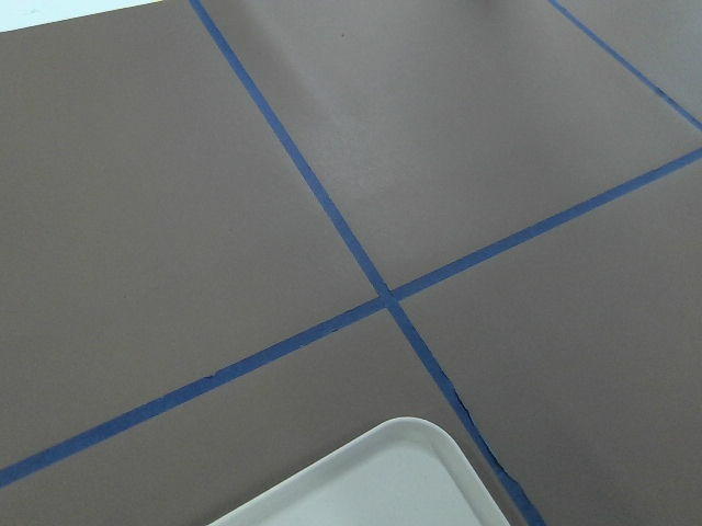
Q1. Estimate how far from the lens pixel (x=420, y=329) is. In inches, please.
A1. Depth: 14.2 inches.

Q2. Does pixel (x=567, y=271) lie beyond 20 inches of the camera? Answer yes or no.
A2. No.

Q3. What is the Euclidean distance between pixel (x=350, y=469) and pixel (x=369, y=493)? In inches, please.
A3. 0.7 inches or so.

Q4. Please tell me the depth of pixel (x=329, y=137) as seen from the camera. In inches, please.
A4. Roughly 17.6 inches from the viewpoint.

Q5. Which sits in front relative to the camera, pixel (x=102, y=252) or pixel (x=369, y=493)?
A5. The closer one is pixel (x=369, y=493).

